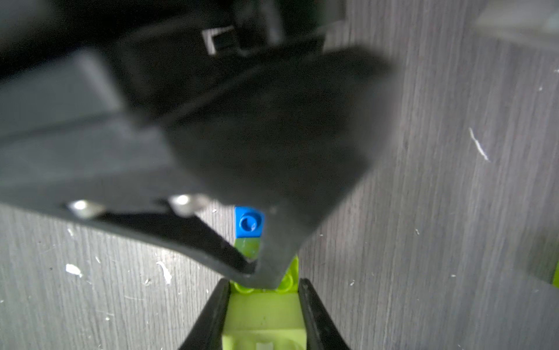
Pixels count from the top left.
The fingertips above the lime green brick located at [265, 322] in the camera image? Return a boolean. true
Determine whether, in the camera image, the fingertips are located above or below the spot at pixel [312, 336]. above
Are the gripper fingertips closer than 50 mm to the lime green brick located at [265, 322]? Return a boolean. true
